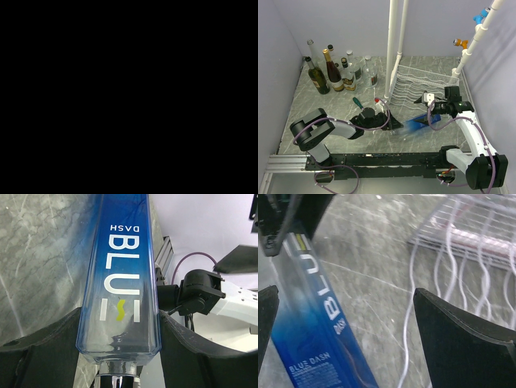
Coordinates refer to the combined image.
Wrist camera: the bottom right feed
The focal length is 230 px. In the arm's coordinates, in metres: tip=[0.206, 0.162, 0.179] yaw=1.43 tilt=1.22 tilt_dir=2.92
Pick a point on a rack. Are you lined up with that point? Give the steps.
Rack: pixel (497, 244)
Where the gripper would land, going straight down: (332, 310)
Gap right in the picture ≈ 0.269 m
Gap up in the picture ≈ 0.122 m
Picture right, in the arm's axes = (cos(yaw), sin(yaw)) = (cos(1.43), sin(1.43)) = (0.140, 0.990)
Picture up, in the arm's axes = (-sin(yaw), cos(yaw)) = (-0.990, 0.140)
Move = gap right · picture right + gap up · picture up = 0.269 · (0.140, 0.990) + 0.122 · (-0.990, 0.140) = (-0.083, 0.283) m
Goal = tip + move = (0.206, 0.162) + (-0.083, 0.283) = (0.123, 0.445) m
Distance to move = √((-0.083)² + 0.283²) = 0.295 m
Lined up (within 0.02 m)? 0.295 ≥ 0.02, so no
